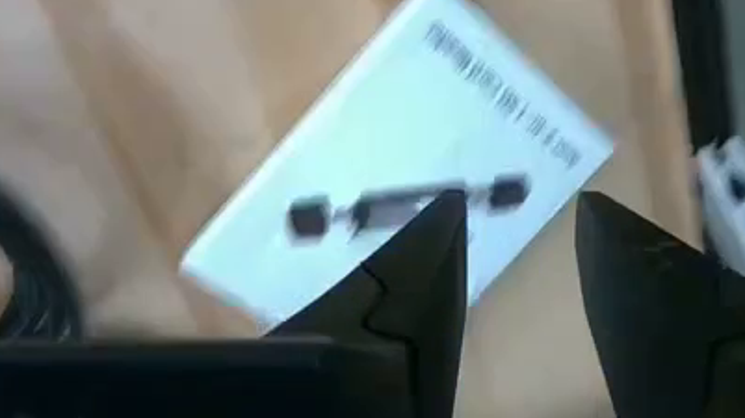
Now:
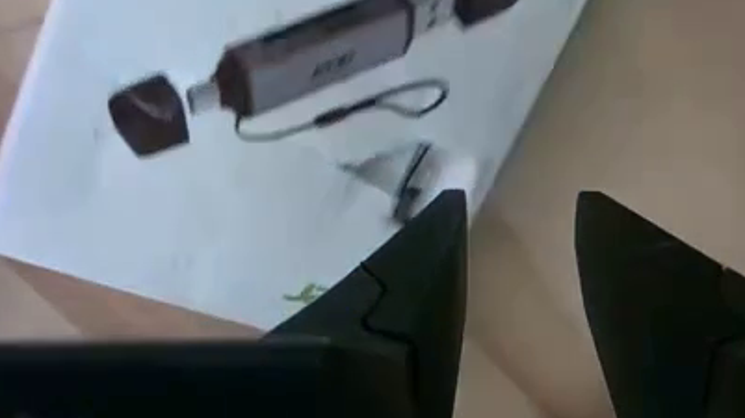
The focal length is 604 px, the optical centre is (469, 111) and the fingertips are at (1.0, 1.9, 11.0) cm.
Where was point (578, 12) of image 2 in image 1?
[550, 217]
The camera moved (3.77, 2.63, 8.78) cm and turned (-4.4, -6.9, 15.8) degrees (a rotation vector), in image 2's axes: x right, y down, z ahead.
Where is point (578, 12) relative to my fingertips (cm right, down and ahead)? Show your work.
Same point in image 1: (550, 217)
Lens distortion: small
Corrected for the turn = (550, 217) rotated by (4.4, 6.9, -15.8) degrees = (644, 136)
Parallax in y = 136 - 12 = 124 px
Pixels from centre = 136 - 111 = 25 px
Depth = (focal length · move down - pixels from centre · move ahead) / parallax = (604 · 2.63 - 25 · 8.78) / 124 = (1588.52 - 219.5) / 124 = 1369.02 / 124 = 11.0 cm
Right of the camera = (x - centre x) · depth / focal length = (578 - 469) · 11.0 / 604 = 2.0 cm
Down from the camera = (y - centre y) · depth / focal length = (12 - 111) · 11.0 / 604 = -1.8 cm
From the fingertips = (right, down, depth) - fingertips = (2.0, -1.8, 11.0) - (1.0, 1.9, 11.0) = (1.0, -3.7, 0.0) cm
Is that point where the fingertips would close? no
